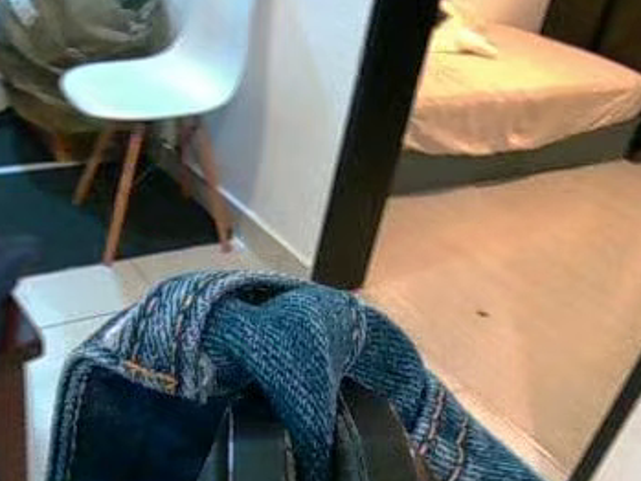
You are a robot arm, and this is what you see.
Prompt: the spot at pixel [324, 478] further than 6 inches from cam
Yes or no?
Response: no

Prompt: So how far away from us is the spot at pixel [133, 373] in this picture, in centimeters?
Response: Close to 10.6 centimeters.

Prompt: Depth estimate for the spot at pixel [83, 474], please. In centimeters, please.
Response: I'd say 11.3 centimeters.

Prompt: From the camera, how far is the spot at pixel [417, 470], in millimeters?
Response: 81 millimeters, roughly.

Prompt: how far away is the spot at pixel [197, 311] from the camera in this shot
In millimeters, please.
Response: 103 millimeters, roughly.

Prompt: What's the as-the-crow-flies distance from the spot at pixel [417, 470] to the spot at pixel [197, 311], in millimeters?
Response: About 39 millimeters, straight-line.

